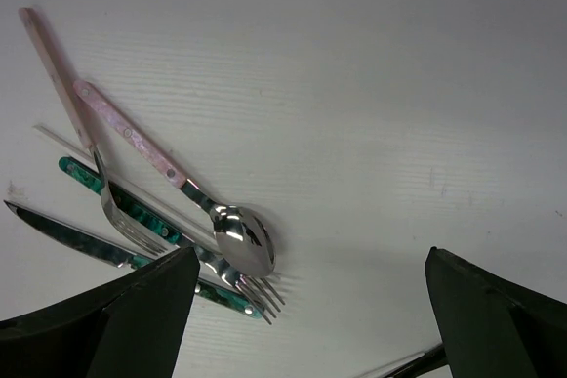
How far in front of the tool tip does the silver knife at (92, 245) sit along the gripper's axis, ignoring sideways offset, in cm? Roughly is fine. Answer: 10
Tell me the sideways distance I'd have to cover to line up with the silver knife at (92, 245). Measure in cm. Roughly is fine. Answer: 18 left
